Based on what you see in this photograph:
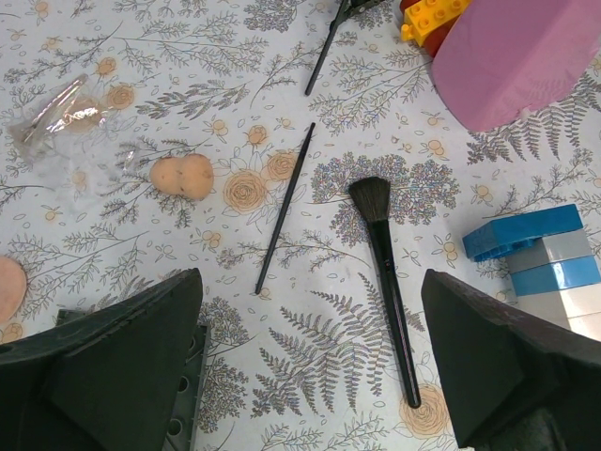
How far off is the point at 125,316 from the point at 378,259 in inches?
10.34

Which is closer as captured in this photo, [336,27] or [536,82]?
[536,82]

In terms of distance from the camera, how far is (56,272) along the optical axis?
35.9cm

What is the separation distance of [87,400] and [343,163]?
31.5cm

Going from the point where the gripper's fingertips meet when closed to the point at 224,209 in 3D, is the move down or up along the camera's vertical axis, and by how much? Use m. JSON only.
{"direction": "up", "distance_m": 0.035}

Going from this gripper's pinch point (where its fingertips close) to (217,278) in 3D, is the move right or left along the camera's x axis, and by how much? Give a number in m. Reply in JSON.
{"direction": "left", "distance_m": 0.074}

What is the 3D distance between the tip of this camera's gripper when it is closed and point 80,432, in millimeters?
88

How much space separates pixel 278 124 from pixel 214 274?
5.94 inches

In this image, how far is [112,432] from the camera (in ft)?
0.28

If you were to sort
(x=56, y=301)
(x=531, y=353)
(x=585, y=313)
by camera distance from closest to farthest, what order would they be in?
(x=531, y=353)
(x=585, y=313)
(x=56, y=301)

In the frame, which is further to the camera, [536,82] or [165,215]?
[165,215]

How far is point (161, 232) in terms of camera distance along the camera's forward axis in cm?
36.3

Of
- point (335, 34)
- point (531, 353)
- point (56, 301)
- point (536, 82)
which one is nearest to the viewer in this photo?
point (531, 353)

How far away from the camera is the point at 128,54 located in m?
0.41

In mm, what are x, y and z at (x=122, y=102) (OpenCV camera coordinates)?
(-173, -119, 398)

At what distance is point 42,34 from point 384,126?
363mm

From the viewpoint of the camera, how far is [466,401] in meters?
0.10

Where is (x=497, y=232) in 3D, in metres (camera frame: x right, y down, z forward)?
(0.141, 0.005, 0.283)

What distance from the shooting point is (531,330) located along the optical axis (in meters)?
0.09

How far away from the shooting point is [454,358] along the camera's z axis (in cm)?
11.3

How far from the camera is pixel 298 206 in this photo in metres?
0.36

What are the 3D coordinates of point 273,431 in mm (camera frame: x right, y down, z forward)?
(-21, 163, 317)

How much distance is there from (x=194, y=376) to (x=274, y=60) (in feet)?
0.98

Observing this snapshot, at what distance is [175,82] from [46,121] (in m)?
0.13

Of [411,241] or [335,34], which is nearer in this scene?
[411,241]

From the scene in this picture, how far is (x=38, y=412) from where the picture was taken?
0.06 metres

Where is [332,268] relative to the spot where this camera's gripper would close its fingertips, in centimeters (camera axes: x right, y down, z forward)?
(2.5, 1.6, 19.7)
